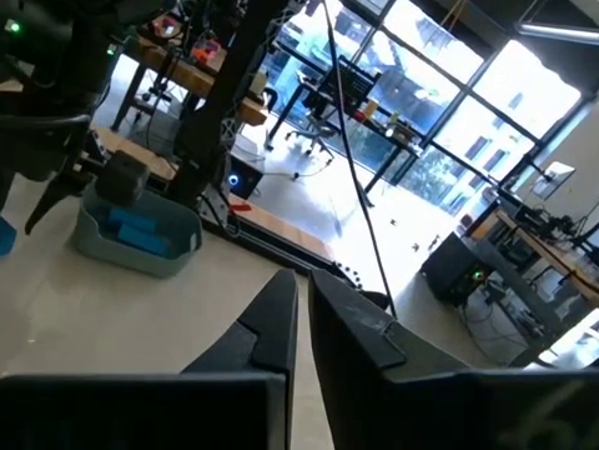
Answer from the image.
The spot at pixel [532, 314] has a depth from the camera of 3.2 m.
The z-distance from the camera to the spot at pixel [45, 200] is 0.4 m.
Looking through the camera, the spot at pixel [350, 40] is about 4.4 m away.
